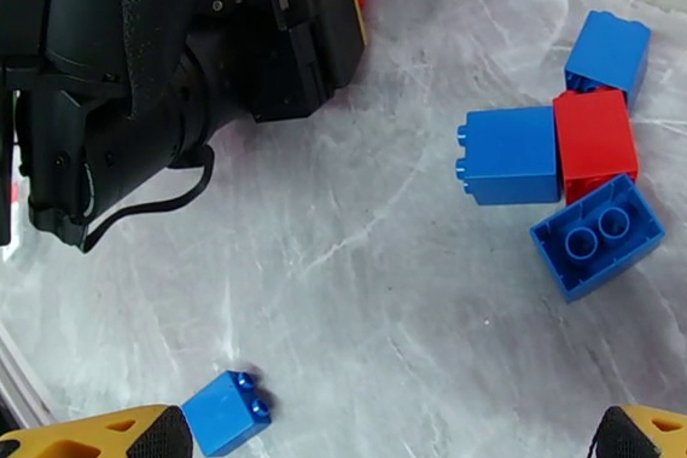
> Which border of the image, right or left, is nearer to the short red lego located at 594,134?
right
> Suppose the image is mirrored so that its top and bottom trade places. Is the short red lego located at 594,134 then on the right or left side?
right
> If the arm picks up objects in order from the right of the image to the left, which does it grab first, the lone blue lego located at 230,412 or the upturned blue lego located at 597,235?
the upturned blue lego
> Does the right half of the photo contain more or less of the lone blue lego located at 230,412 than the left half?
less
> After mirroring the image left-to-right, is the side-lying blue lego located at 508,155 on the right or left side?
left
